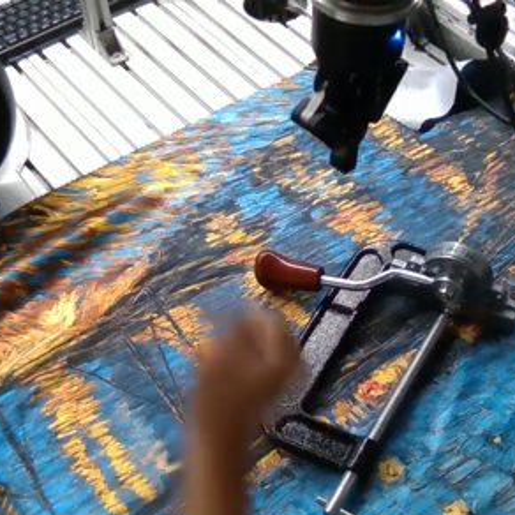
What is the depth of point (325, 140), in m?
0.687
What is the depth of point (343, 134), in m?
0.705
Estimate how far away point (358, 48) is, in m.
0.623
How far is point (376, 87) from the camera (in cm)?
68.7
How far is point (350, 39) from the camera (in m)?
0.617
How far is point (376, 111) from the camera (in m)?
0.727
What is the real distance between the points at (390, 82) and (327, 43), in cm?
10.4
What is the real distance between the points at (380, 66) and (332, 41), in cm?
4.2
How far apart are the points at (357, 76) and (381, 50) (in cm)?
4.6
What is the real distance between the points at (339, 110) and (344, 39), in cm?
7.4
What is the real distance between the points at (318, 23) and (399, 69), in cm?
11.1
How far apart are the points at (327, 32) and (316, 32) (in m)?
0.014
